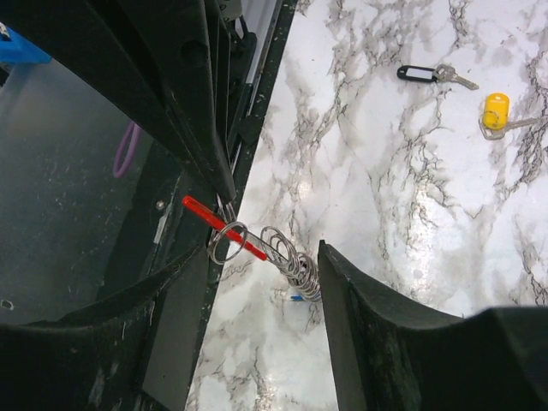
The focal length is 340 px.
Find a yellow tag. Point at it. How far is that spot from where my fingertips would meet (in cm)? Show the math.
Where the fingertips would meet: pixel (262, 252), depth ~ 14.9 cm
Yellow tag: pixel (497, 103), depth ~ 36.2 cm
Ahead = object depth - fingertip depth = 36.2 - 14.9 = 21.3 cm
Right of the fingertips ~ 24.8 cm
Down from the fingertips ~ -13.3 cm
Total distance = sqrt(ahead**2 + right**2 + down**2) = sqrt(21.3**2 + 24.8**2 + (-13.3)**2) = 35.3 cm
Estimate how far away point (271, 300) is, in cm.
35.5
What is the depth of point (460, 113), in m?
0.375
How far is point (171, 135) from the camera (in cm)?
12.2
